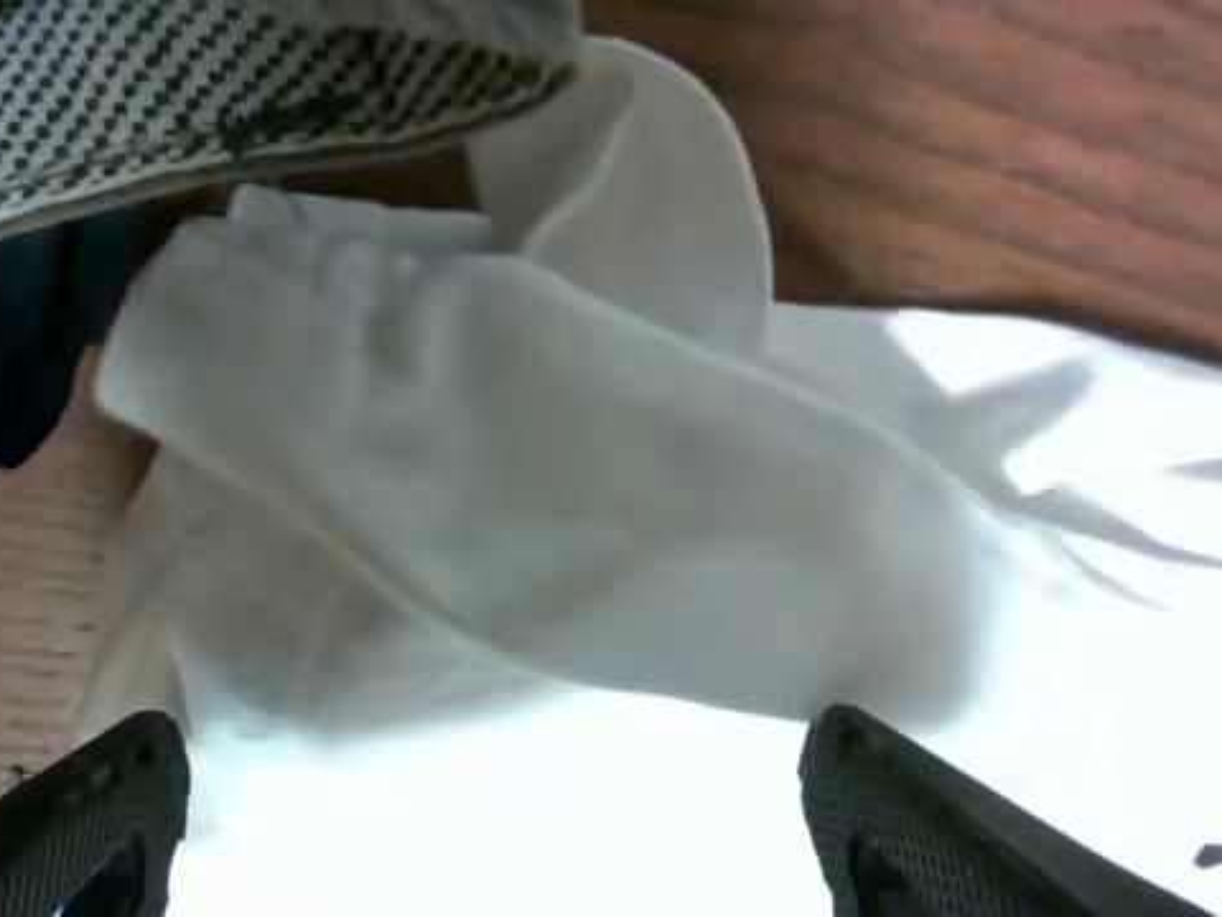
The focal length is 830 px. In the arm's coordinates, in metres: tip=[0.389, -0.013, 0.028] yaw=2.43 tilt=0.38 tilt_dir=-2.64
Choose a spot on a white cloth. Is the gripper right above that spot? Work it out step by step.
White cloth: pixel (574, 467)
Spot straight below the gripper: (464, 664)
Error right in the picture ≈ 0.016 m
Error up in the picture ≈ 0.029 m
Picture right, in the arm's axes = (cos(yaw), sin(yaw)) = (cos(2.43), sin(2.43)) = (-0.757, 0.653)
Picture up, in the arm's axes = (-sin(yaw), cos(yaw)) = (-0.653, -0.757)
Move = error right × picture right + error up × picture up = 0.016 × (-0.757, 0.653) + 0.029 × (-0.653, -0.757) = (-0.031, -0.012) m
Goal = tip + move = (0.389, -0.013) + (-0.031, -0.012) = (0.358, -0.025) m
Length of the move = √((-0.031)² + (-0.012)²) = 0.033 m
Lined up (within 0.02 m)? 0.033 ≥ 0.02, so no
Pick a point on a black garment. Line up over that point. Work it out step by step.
Black garment: pixel (24, 294)
Spot straight below the gripper: (464, 664)
Error right in the picture ≈ -0.048 m
Error up in the picture ≈ 0.051 m
Picture right, in the arm's axes = (cos(yaw), sin(yaw)) = (cos(2.43), sin(2.43)) = (-0.757, 0.653)
Picture up, in the arm's axes = (-sin(yaw), cos(yaw)) = (-0.653, -0.757)
Move = error right × picture right + error up × picture up = -0.048 × (-0.757, 0.653) + 0.051 × (-0.653, -0.757) = (0.003, -0.070) m
Goal = tip + move = (0.389, -0.013) + (0.003, -0.070) = (0.392, -0.083) m
Length of the move = √(0.003² + (-0.070)²) = 0.070 m
Lined up before moving (within 0.02 m)? 0.070 ≥ 0.02, so no
